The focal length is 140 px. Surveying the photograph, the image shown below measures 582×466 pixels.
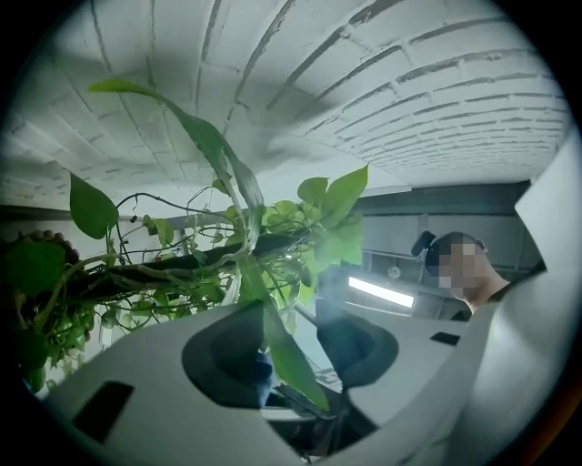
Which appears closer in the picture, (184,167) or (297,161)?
(184,167)

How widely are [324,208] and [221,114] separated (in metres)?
0.370

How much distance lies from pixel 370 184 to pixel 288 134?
1177 millimetres

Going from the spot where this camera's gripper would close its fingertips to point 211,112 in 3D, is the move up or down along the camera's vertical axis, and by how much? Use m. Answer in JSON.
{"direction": "up", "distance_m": 0.285}

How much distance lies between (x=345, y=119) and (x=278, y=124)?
16.0 cm

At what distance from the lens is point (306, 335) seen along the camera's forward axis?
2467 millimetres

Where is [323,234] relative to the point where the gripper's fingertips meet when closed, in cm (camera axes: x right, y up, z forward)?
(9.1, 4.6, 28.4)

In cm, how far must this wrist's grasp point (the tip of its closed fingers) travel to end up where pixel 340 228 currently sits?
28.7

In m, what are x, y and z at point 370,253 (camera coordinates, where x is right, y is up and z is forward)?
(1.395, -0.375, 2.146)

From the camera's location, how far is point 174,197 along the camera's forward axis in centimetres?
74.6

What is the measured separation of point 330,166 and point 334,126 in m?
0.333

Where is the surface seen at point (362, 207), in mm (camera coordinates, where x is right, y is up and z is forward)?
(1364, 462, 2370)

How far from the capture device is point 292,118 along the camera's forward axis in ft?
0.851

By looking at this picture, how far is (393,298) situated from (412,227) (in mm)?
1219

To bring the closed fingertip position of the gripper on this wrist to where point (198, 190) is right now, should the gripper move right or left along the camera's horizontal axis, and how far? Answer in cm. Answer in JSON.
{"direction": "left", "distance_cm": 55.7}

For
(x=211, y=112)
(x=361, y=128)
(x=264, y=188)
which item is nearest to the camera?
(x=211, y=112)

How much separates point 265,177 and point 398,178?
1077 millimetres

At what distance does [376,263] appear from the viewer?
2271mm

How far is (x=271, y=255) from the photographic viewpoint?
52.6 centimetres

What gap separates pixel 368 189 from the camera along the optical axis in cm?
155.0

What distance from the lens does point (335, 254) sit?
1.154 feet

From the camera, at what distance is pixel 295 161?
1.729 feet

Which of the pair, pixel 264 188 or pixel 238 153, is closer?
pixel 238 153

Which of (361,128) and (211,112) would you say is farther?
(361,128)

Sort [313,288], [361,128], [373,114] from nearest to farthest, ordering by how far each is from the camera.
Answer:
[373,114] → [361,128] → [313,288]

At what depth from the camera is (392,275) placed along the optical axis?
182.5 centimetres

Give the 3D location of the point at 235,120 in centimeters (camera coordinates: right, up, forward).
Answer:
(-11.5, 24.0, 23.7)
